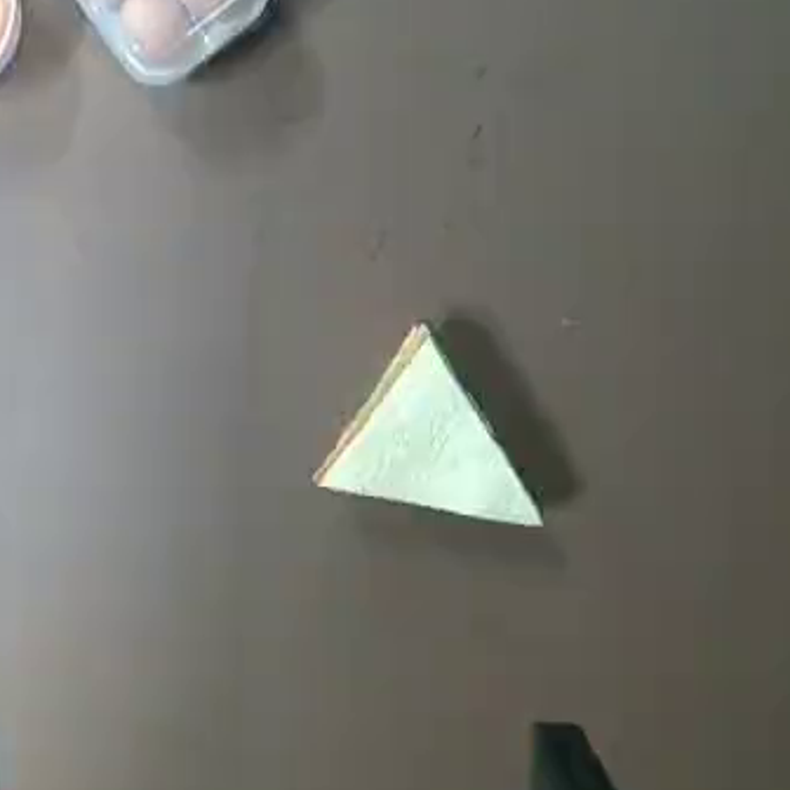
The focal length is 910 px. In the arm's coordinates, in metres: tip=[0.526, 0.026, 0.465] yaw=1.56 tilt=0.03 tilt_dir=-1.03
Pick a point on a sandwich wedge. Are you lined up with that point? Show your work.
Sandwich wedge: at (431, 436)
Spot straight below the gripper: (330, 405)
Error right in the image ≈ 0.063 m
Error up in the image ≈ -0.014 m
Image right, in the arm's axes = (cos(yaw), sin(yaw)) = (cos(1.56), sin(1.56)) = (0.011, 1.000)
Image up, in the arm's axes = (-sin(yaw), cos(yaw)) = (-1.000, 0.011)
Move = error right × image right + error up × image up = 0.063 × (0.011, 1.000) + (-0.014) × (-1.000, 0.011) = (0.015, 0.063) m
New position = tip + move = (0.526, 0.026) + (0.015, 0.063) = (0.541, 0.089) m
Length of the move = √(0.015² + 0.063²) = 0.065 m
Lined up (within 0.02 m)? 0.065 ≥ 0.02, so no
